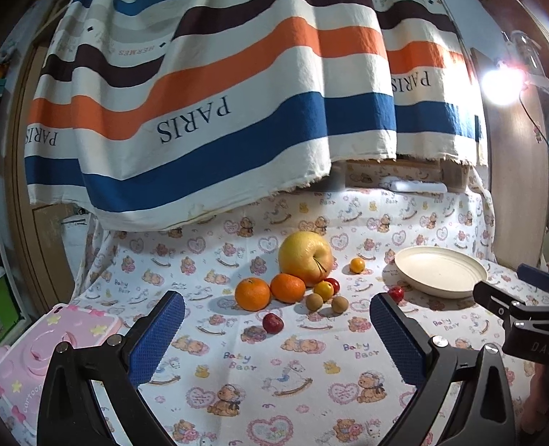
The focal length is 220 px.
### What's the camera's distance to pixel <420, 191> (metres)?
0.369

### Kindly provide the distance between pixel <200, 215> and pixel <420, 191>. (Unit: metres)
0.408

### Would you say pixel <273, 97> is behind pixel <396, 229>, depth-wise, from the camera's view?
No.

### What is the depth value of pixel <293, 142> (metres)?
0.257

### Pixel <432, 221> and pixel <218, 146>: distance (metres)?
0.449

### What distance separates pixel <293, 142> from pixel <273, 97> (metres)?
0.079

### Could you estimate how far pixel <200, 215> is from the camera (metres)?
0.309

### How far does pixel <432, 221> lie from the point of view of this shot (metres)?
0.393

